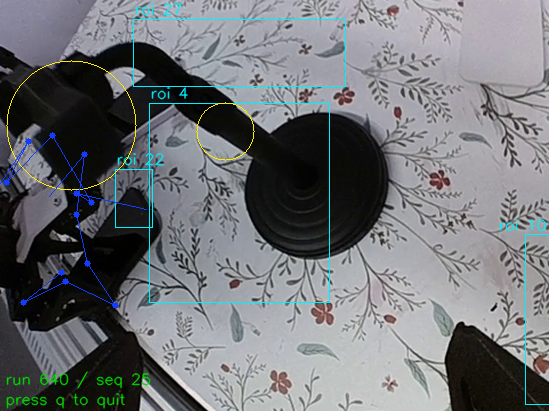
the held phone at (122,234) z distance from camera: 0.365 m
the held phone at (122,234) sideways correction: 0.168 m left
